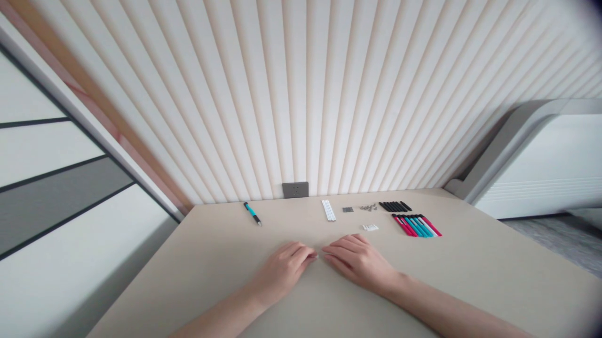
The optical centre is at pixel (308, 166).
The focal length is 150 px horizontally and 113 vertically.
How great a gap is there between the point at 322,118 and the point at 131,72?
3.347 feet

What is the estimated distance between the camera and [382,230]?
401 millimetres

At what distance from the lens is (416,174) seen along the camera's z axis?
0.545 m

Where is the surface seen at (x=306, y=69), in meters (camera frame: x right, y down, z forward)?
(-0.009, -0.645, 0.749)

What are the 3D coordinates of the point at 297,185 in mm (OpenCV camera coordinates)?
(-39, 87, 503)

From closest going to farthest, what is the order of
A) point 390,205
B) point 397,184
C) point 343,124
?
point 390,205, point 397,184, point 343,124

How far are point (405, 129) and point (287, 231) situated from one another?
489 millimetres

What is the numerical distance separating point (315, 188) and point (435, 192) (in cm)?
86.0

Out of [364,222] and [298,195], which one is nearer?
[364,222]

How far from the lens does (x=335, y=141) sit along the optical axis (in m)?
1.029

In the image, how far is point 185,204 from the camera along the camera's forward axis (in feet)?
1.739

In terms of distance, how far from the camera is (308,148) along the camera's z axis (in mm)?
1069

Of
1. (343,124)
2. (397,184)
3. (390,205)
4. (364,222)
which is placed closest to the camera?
(364,222)

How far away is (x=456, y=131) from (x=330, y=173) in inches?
34.14

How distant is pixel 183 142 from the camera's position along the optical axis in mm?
982

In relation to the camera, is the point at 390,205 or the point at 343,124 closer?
the point at 390,205

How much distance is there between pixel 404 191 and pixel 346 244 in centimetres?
42.0

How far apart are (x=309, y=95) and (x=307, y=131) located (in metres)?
0.268

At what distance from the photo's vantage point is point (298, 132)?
98.2 cm

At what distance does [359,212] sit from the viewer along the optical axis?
0.468 m

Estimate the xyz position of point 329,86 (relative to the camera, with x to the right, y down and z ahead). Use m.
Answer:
(0.110, -0.570, 0.795)

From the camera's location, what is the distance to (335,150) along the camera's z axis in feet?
3.550
